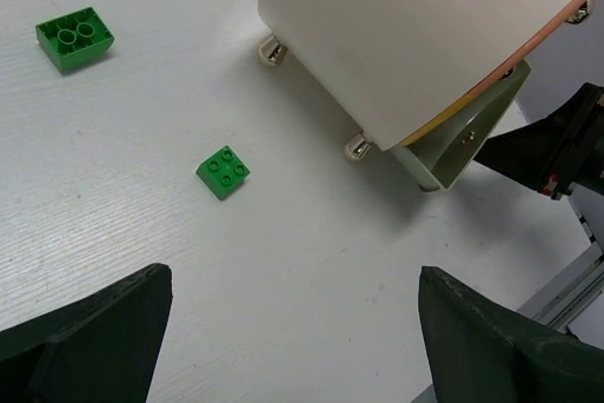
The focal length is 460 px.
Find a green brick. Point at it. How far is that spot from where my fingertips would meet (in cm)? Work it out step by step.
Where the fingertips would meet: at (292, 275), depth ≈ 14.9 cm
Green brick: at (75, 39), depth ≈ 36.3 cm
Forward = object depth - fingertip depth = 36.3 - 14.9 = 21.4 cm
Right of the fingertips ≈ -18.0 cm
Down from the fingertips ≈ -16.3 cm
Total distance = √(forward² + right² + down²) = √(21.4² + (-18.0)² + (-16.3)²) = 32.4 cm
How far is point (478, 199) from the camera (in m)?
0.54
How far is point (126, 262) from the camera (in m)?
0.36
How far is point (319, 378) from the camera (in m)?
0.40
